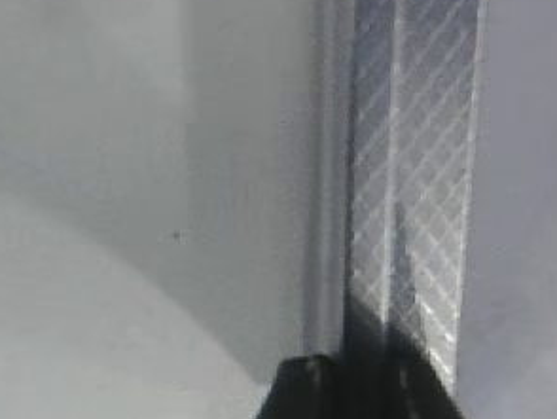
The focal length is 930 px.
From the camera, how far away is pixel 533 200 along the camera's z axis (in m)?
0.121

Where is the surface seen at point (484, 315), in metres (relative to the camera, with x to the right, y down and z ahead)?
(0.028, 0.015, 0.126)

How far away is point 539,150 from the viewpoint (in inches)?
4.65

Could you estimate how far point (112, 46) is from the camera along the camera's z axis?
0.110m

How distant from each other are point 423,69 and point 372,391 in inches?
1.65

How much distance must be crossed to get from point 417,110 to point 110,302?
0.154 ft

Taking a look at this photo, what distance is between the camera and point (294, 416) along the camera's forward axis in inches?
3.93

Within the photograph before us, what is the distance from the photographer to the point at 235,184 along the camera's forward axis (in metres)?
0.120

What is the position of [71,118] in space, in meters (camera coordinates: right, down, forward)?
(-0.025, -0.011, 0.113)

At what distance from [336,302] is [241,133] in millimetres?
26

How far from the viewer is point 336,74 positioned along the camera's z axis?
113mm

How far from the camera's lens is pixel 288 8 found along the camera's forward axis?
112mm

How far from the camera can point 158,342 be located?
127mm

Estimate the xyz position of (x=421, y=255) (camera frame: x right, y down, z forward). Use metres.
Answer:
(0.019, 0.006, 0.121)

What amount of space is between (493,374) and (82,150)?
64 mm

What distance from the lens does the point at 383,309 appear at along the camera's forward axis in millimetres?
121

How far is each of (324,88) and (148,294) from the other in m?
0.036

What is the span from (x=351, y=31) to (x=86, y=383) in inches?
2.32
